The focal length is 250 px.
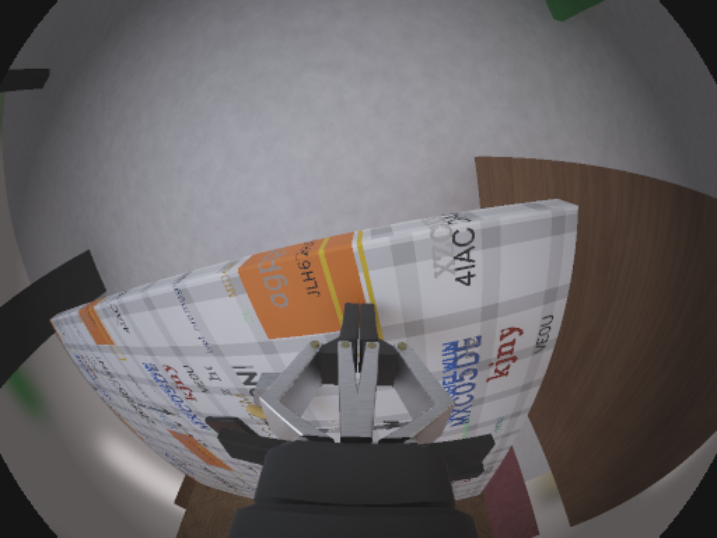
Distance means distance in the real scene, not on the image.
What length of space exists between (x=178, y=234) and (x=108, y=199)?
59.4 cm

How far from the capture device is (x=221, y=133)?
0.735 meters

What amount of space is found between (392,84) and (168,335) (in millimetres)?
868

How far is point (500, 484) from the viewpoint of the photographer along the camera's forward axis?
1.214 m

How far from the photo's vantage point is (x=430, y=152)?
0.751 metres

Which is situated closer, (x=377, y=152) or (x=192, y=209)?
(x=377, y=152)

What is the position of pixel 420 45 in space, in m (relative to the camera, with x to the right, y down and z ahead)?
(0.210, -0.752, 0.589)

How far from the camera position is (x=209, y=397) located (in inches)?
9.03

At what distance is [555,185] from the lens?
375 mm

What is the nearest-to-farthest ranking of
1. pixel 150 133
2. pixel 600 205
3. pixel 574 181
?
pixel 600 205 → pixel 574 181 → pixel 150 133

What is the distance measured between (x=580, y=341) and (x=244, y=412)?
1.947ft

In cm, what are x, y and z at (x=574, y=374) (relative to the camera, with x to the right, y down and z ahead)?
(46.7, 22.8, 36.4)

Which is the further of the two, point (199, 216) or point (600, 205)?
point (199, 216)

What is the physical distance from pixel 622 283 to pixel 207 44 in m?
1.386

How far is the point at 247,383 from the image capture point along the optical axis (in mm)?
209

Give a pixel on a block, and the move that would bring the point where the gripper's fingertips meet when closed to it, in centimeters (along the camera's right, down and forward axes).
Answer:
(467, 472), offset (16.7, 28.0, 10.5)

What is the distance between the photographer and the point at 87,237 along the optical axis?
36.31 inches

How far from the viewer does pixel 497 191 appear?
0.646 metres
